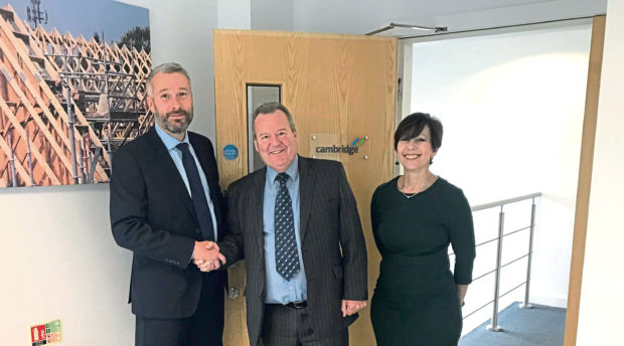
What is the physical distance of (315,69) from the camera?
2.25m

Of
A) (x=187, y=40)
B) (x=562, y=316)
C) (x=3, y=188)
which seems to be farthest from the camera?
(x=562, y=316)

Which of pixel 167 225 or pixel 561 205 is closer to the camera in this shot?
pixel 167 225

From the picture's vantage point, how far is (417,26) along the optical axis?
2230 millimetres

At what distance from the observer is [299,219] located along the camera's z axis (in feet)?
5.59

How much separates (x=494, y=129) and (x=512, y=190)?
0.63m

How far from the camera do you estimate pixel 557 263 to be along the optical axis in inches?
151

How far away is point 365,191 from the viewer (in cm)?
239

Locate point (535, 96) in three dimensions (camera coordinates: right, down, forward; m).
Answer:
(2.11, -0.73, 3.86)

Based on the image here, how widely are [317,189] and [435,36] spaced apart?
123 centimetres

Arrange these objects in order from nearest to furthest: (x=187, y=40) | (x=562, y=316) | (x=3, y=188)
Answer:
(x=3, y=188), (x=187, y=40), (x=562, y=316)

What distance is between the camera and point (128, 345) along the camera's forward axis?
7.11ft

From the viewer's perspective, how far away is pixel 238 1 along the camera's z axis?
8.13ft

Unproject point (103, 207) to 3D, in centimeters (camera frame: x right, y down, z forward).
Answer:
(-102, 17, 201)

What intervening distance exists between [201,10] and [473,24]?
155 cm

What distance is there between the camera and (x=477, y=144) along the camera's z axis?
4113 mm

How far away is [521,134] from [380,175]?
7.44ft

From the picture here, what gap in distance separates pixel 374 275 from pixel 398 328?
0.68 metres

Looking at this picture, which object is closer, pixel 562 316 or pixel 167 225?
pixel 167 225

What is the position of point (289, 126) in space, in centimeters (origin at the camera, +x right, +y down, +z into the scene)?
(-10, -20, 174)

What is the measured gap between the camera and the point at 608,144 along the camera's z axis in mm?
1266

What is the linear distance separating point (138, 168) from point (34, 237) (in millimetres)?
605
